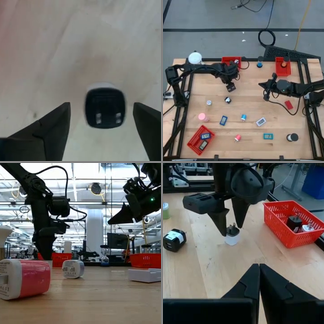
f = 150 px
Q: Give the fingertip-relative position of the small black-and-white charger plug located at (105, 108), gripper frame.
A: right by 0.1 inches, then down by 0.0 inches, then back by 0.1 inches
